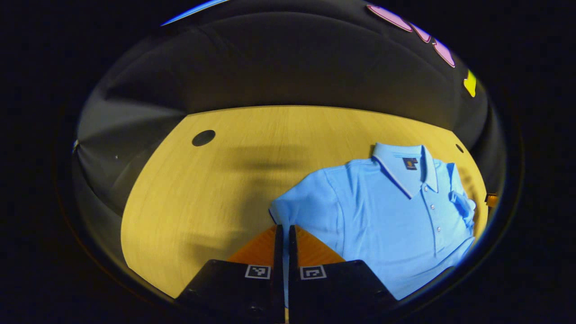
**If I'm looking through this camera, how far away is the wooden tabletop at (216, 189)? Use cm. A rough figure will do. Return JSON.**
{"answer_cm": 18}

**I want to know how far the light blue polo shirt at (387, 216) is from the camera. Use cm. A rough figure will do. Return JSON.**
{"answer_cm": 15}

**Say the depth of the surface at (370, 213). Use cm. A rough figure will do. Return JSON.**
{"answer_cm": 16}

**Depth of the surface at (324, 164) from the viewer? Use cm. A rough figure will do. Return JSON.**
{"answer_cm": 21}

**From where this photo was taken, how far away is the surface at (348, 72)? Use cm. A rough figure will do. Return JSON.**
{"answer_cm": 21}

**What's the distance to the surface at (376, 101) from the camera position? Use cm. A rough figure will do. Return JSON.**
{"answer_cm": 29}

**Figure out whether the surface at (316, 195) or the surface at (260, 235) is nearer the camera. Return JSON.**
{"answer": "surface at (260, 235)"}

